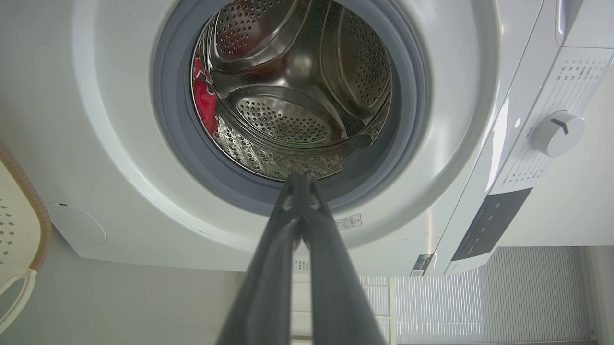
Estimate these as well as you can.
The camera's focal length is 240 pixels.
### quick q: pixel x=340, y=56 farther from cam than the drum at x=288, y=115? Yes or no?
No

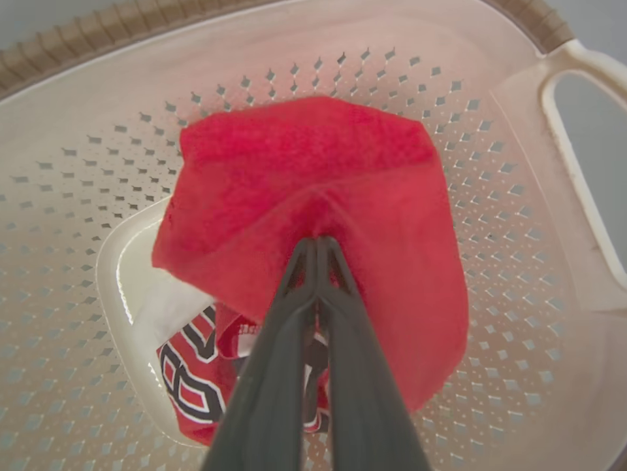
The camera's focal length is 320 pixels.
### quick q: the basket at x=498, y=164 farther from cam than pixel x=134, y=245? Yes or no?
No

